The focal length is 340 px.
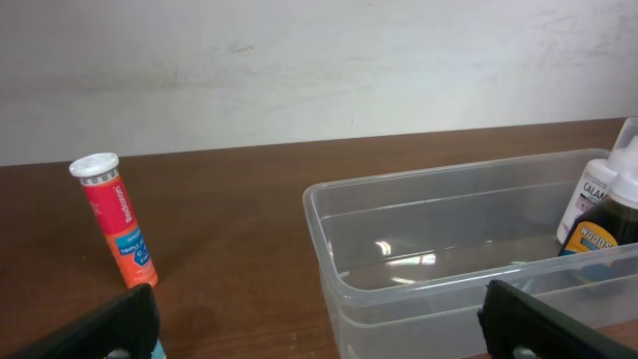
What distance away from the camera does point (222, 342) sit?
27.6cm

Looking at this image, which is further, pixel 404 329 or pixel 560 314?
pixel 404 329

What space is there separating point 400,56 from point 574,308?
1.533 ft

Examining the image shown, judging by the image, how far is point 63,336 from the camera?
0.215 ft

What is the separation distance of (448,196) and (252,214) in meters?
0.24

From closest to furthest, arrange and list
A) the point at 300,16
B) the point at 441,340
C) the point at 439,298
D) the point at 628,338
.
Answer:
the point at 439,298 < the point at 441,340 < the point at 628,338 < the point at 300,16

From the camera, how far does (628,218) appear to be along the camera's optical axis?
260mm

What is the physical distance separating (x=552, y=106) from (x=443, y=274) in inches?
21.23

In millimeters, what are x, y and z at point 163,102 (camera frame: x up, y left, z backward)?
(132, 267, -579)

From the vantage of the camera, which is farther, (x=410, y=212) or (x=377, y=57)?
(x=377, y=57)

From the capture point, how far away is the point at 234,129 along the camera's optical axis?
61.6 cm

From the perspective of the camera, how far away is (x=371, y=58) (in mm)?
584

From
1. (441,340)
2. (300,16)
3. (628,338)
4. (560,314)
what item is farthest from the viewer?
(300,16)

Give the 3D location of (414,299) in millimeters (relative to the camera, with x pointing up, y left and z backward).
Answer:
(-72, -58, -200)

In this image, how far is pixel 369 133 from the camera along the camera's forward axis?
2.131 ft

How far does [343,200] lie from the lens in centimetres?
30.4

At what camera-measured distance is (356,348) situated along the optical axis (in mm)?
227

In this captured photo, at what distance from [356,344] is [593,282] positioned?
0.17 m

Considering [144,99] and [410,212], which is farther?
[144,99]

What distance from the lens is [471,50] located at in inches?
23.48

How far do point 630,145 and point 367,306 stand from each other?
0.905ft

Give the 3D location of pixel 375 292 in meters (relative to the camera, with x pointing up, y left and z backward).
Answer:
(-0.066, -0.033, -0.197)

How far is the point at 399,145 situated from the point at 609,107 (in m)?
0.47
